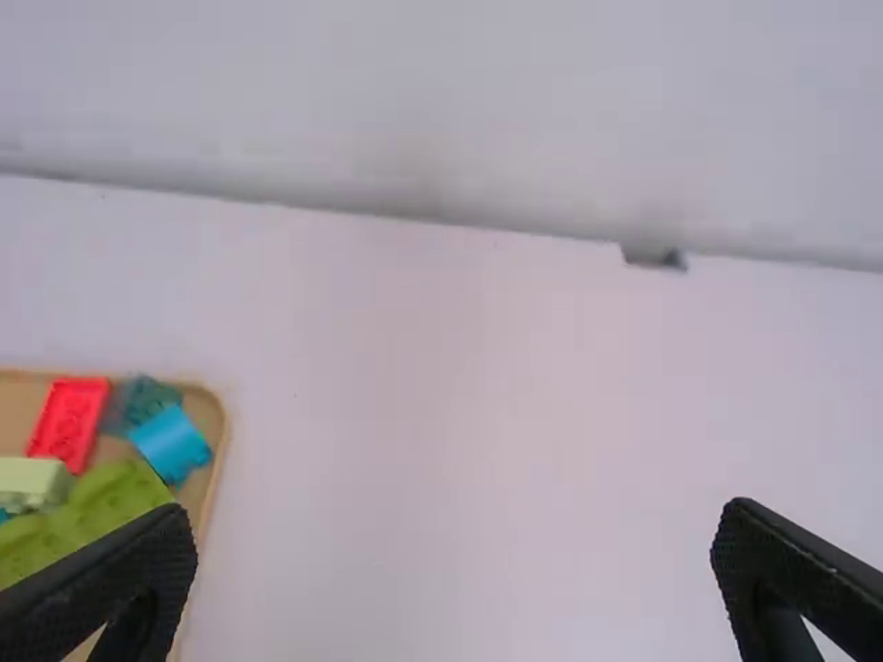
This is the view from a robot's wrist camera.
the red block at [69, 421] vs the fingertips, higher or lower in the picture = Higher
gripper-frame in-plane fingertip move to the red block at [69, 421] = Left by 23.4 cm, down by 11.7 cm
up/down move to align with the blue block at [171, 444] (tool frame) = Down by 12.3 cm
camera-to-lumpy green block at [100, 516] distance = 28.5 cm
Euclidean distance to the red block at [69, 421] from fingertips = 32.9 cm
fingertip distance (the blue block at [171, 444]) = 27.6 cm
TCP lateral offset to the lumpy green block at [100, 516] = Left by 18.9 cm
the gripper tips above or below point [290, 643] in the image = Above
